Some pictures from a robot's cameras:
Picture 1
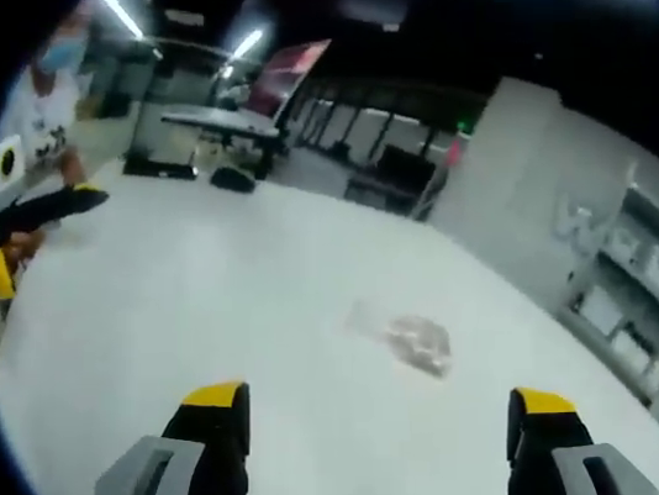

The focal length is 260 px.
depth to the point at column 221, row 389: 9 cm
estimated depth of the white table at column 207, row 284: 24 cm
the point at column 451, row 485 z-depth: 11 cm
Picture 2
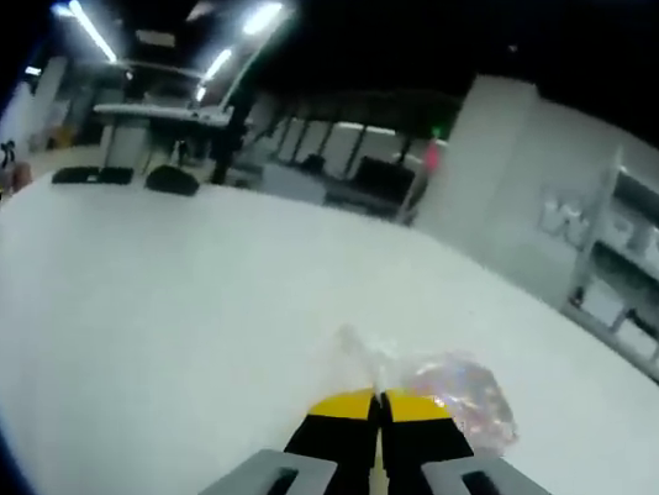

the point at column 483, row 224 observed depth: 216 cm
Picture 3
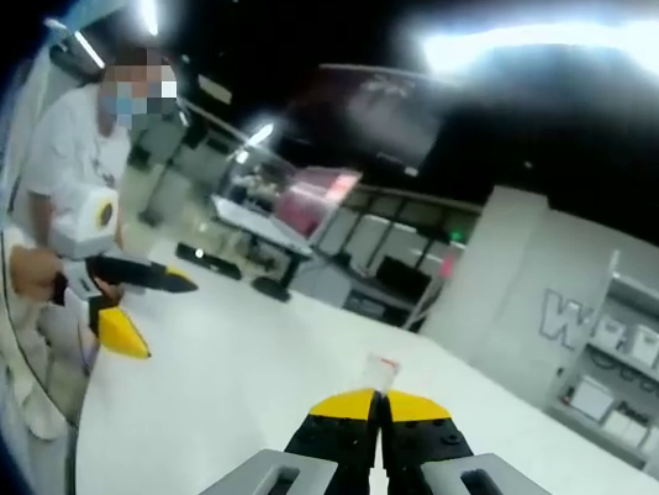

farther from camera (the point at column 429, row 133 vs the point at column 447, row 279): The point at column 447, row 279
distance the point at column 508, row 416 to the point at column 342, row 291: 187 cm
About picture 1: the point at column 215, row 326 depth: 20 cm
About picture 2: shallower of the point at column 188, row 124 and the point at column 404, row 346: The point at column 404, row 346
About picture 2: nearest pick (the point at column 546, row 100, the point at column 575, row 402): The point at column 575, row 402
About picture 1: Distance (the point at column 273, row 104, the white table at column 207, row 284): 47 cm
